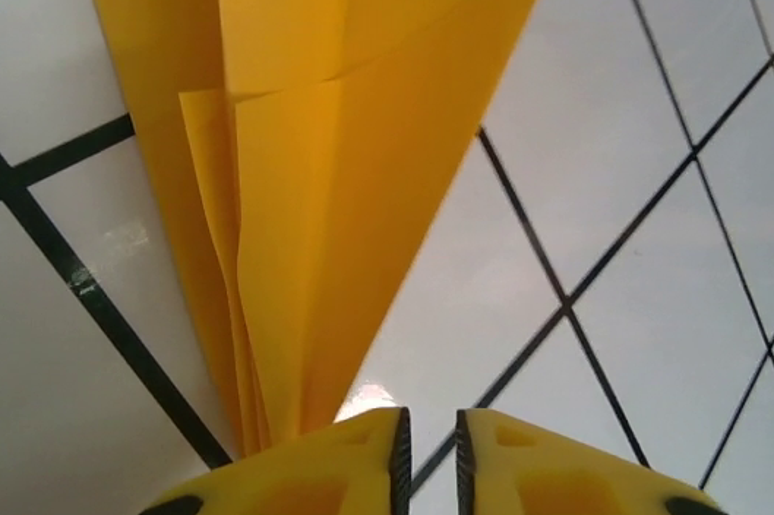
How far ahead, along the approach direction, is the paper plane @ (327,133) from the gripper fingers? The paper plane @ (327,133) is 4.7 cm ahead.
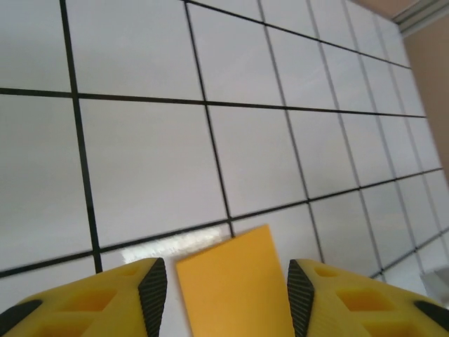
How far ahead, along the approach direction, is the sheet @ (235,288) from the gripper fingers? The sheet @ (235,288) is 8.0 cm ahead.
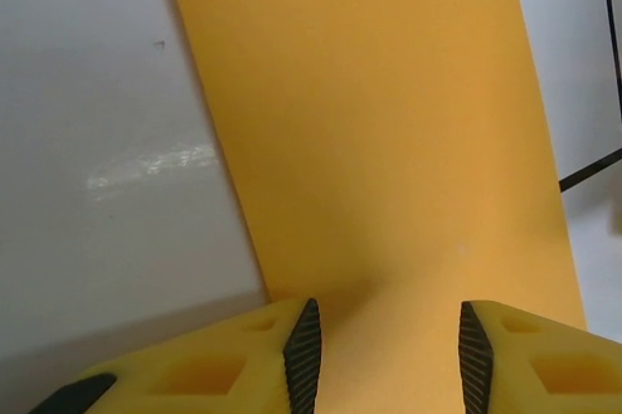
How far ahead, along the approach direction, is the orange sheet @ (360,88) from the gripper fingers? The orange sheet @ (360,88) is 3.3 cm ahead.
